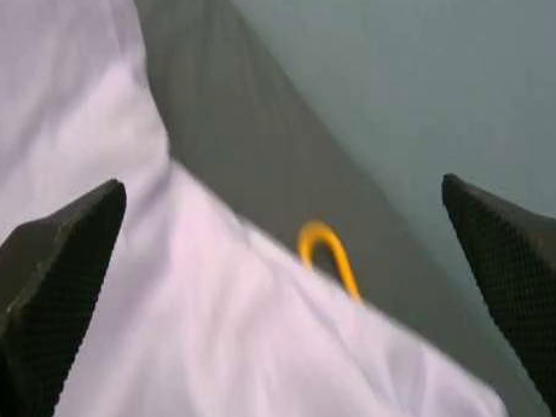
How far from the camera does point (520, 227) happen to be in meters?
0.093

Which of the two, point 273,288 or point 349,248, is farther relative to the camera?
point 349,248

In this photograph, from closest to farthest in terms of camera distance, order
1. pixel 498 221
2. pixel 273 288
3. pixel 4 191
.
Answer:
pixel 498 221, pixel 4 191, pixel 273 288

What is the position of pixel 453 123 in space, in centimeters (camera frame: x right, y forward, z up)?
(20.7, 48.0, 7.5)

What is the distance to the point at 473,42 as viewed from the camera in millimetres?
445

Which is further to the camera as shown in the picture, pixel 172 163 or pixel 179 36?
pixel 179 36

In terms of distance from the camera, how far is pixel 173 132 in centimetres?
40.9

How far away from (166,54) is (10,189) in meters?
0.254

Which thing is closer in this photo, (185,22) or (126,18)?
(126,18)

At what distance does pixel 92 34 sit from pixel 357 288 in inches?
12.37

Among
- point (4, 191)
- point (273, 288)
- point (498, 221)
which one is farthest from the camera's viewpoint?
point (273, 288)

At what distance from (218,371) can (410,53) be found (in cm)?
37.3

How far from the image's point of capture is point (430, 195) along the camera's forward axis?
0.522m

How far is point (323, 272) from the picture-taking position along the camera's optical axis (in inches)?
15.92

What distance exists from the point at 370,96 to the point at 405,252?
160mm

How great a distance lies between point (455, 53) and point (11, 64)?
43.8cm

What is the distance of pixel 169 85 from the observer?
0.441 m

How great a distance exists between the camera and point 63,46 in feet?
0.946

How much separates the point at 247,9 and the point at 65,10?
14.71 inches

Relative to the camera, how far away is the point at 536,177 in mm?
443

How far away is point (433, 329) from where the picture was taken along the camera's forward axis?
1.483 ft

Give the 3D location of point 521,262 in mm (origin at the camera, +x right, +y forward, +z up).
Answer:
(53, 91, -9)

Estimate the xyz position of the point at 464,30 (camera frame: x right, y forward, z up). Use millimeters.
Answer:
(205, 446, 147)
